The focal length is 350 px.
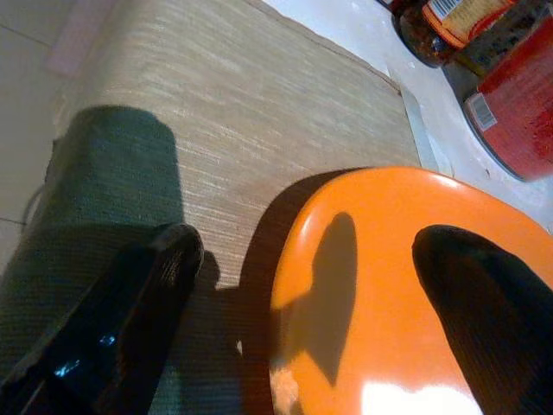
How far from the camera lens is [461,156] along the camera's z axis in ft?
0.896

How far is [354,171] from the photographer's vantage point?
6.42 inches

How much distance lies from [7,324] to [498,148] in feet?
1.106

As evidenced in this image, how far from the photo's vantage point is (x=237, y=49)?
17.4cm

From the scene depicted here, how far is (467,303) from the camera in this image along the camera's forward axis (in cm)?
7.7

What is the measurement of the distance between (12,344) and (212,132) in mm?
92

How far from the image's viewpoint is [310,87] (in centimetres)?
19.3

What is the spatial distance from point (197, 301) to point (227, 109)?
0.083m

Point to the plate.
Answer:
(380,260)

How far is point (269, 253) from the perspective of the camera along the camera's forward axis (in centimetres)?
12.9

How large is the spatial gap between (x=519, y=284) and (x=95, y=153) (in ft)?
0.401

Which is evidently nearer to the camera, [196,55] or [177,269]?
[177,269]

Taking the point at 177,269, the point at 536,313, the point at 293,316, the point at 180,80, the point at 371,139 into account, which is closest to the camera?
the point at 536,313

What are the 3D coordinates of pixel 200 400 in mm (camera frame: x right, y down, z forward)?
(-22, 52, 94)

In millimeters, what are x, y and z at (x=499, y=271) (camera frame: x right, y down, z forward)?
(44, 13, 70)

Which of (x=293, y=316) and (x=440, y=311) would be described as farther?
(x=293, y=316)

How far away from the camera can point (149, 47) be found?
150 mm

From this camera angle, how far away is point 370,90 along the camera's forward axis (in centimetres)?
23.1
